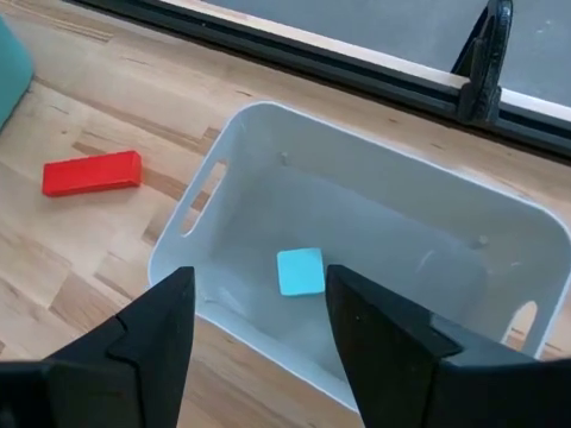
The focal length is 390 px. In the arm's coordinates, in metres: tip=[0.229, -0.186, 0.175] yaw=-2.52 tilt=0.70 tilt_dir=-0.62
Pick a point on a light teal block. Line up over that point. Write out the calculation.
Light teal block: pixel (300, 272)
Going straight down, the gripper lands at: (310, 313)
Gap right in the picture ≈ -0.003 m
Gap up in the picture ≈ 0.025 m
Picture right, in the arm's axes = (cos(yaw), sin(yaw)) = (cos(-2.52), sin(-2.52)) = (-0.813, -0.582)
Picture up, in the arm's axes = (-sin(yaw), cos(yaw)) = (0.582, -0.813)
Move = gap right × picture right + gap up × picture up = -0.003 × (-0.813, -0.582) + 0.025 × (0.582, -0.813) = (0.017, -0.019) m
Goal = tip + move = (0.229, -0.186) + (0.017, -0.019) = (0.246, -0.205) m
Length of the move = √(0.017² + (-0.019)²) = 0.025 m
Lined up before moving (within 0.02 m)? 0.025 ≥ 0.02, so no
